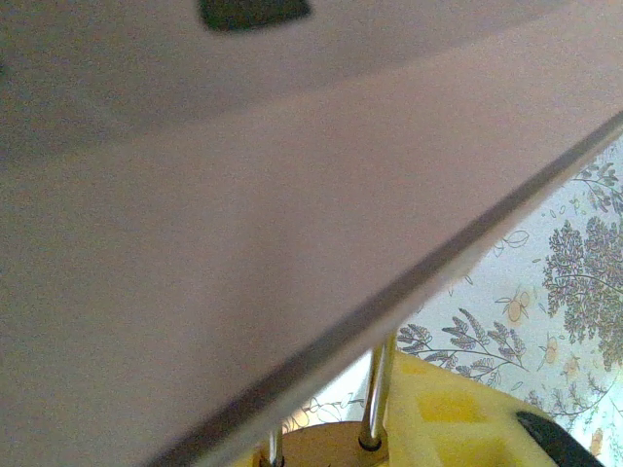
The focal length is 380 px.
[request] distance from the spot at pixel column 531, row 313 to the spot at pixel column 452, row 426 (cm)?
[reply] About 16.9 cm.
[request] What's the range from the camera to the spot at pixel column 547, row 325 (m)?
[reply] About 0.210 m.
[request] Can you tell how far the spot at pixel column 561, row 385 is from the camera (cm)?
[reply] About 21.9 cm.
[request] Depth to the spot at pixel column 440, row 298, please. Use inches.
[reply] About 6.2 in.
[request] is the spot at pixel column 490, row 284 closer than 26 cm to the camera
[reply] Yep.
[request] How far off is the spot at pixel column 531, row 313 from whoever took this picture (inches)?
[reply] About 7.9 in.
